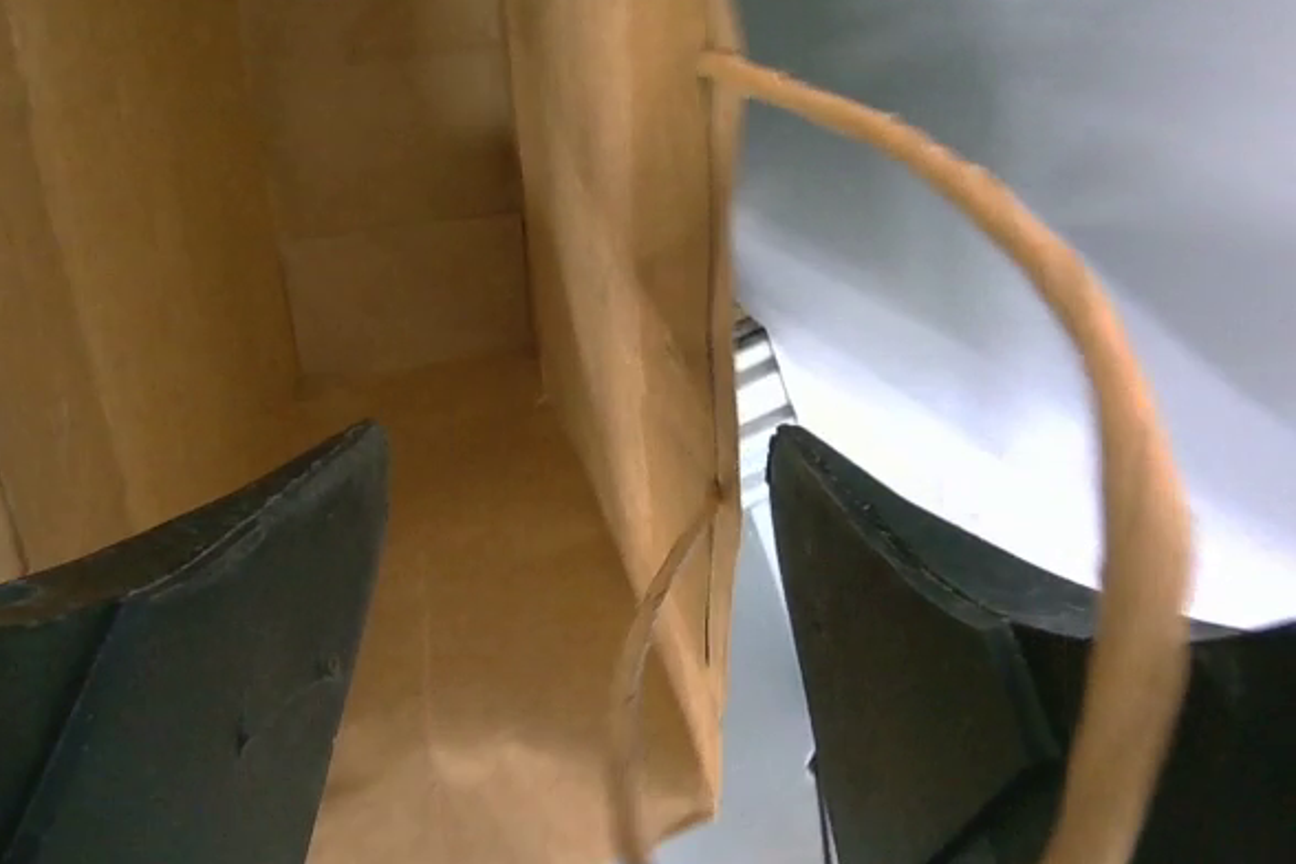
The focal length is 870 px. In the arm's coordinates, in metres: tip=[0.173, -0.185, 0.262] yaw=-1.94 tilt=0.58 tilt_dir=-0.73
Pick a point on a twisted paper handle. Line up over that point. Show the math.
Twisted paper handle: at (1136, 677)
Where the gripper would land: (470, 187)
Error right in the image ≈ 0.010 m
Error up in the image ≈ 0.035 m (measured parallel to the ground, though from here the point appears below the landing spot)
Image right, in the arm's axes = (cos(yaw), sin(yaw)) = (cos(-1.94), sin(-1.94)) = (-0.361, -0.933)
Image up, in the arm's axes = (-sin(yaw), cos(yaw)) = (0.933, -0.361)
Move = error right × image right + error up × image up = 0.010 × (-0.361, -0.933) + 0.035 × (0.933, -0.361) = (0.029, -0.022) m
Goal = tip + move = (0.173, -0.185) + (0.029, -0.022) = (0.202, -0.207) m
Distance to move = √(0.029² + (-0.022)²) = 0.036 m
Already lined up (within 0.02 m)? 0.036 ≥ 0.02, so no
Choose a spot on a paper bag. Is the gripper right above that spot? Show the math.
Paper bag: at (298, 128)
Where the gripper would land: (470, 187)
Error right in the image ≈ -0.070 m
Error up in the image ≈ 0.028 m
Image right, in the arm's axes = (cos(yaw), sin(yaw)) = (cos(-1.94), sin(-1.94)) = (-0.361, -0.933)
Image up, in the arm's axes = (-sin(yaw), cos(yaw)) = (0.933, -0.361)
Move = error right × image right + error up × image up = -0.070 × (-0.361, -0.933) + 0.028 × (0.933, -0.361) = (0.051, 0.055) m
Goal = tip + move = (0.173, -0.185) + (0.051, 0.055) = (0.224, -0.130) m
Distance to move = √(0.051² + 0.055²) = 0.075 m
Lined up (within 0.02 m)? 0.075 ≥ 0.02, so no
